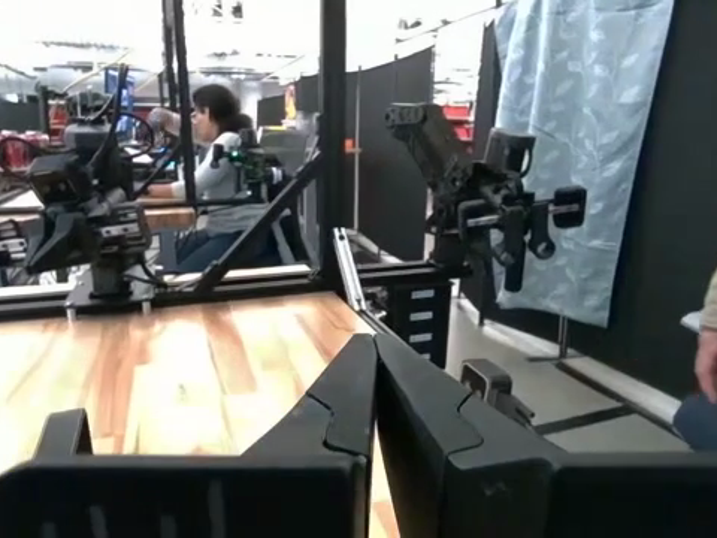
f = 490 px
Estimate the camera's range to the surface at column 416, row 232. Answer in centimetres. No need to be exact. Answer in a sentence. The camera is separated from the surface at column 416, row 232 by 369cm.
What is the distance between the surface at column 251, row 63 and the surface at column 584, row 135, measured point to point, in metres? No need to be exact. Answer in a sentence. The estimated distance from the surface at column 584, row 135 to the surface at column 251, row 63 is 3.52m.
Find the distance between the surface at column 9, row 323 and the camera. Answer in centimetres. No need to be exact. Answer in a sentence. The surface at column 9, row 323 appears at a camera distance of 68cm.
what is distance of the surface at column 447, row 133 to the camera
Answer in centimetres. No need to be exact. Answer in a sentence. Looking through the camera, the surface at column 447, row 133 is about 94cm away.
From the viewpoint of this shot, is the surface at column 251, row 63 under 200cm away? No
